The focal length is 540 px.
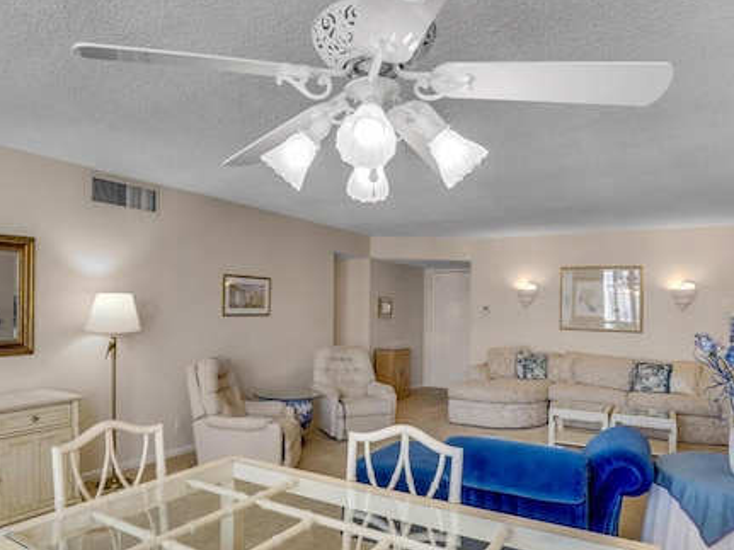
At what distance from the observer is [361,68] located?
1545 mm

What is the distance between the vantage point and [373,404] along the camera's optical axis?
218 inches

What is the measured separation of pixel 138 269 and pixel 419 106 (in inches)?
140

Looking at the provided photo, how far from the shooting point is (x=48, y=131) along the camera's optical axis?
317 centimetres

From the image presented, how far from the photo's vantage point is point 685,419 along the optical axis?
578 cm

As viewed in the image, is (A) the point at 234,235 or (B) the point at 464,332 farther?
(B) the point at 464,332

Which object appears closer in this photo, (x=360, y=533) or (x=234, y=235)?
(x=360, y=533)

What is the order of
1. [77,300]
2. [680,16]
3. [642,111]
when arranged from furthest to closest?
[77,300] > [642,111] > [680,16]

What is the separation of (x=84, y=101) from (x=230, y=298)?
9.47 feet

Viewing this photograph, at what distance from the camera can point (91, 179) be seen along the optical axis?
4054 mm

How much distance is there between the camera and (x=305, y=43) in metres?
2.10

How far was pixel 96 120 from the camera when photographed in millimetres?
2960

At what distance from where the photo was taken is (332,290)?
703cm

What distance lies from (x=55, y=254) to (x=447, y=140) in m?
3.37

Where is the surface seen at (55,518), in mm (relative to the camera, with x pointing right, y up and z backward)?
(-963, -752, -1617)

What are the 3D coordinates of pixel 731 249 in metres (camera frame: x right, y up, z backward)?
(4.18, 0.29, -6.49)

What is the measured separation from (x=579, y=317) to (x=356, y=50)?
21.3ft

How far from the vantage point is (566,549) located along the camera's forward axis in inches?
59.3

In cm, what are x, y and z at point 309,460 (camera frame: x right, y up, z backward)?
(-51, -161, -467)

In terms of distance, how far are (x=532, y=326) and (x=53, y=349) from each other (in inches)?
228

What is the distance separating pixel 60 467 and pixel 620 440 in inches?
96.9

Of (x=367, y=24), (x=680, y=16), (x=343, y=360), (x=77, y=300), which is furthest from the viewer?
(x=343, y=360)

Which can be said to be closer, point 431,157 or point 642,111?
point 431,157
